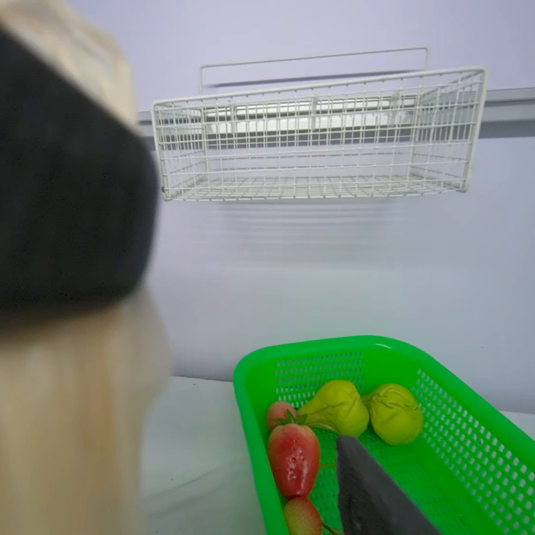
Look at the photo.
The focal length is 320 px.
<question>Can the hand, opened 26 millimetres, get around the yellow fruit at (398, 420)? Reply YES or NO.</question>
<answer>NO</answer>
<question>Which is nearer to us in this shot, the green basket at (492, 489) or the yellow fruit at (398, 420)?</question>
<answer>The green basket is the nearer one.</answer>
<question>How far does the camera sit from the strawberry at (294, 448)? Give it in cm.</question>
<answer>36 centimetres or so.</answer>
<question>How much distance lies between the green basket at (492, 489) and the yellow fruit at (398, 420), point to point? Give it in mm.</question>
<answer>Somewhere around 96 millimetres.</answer>
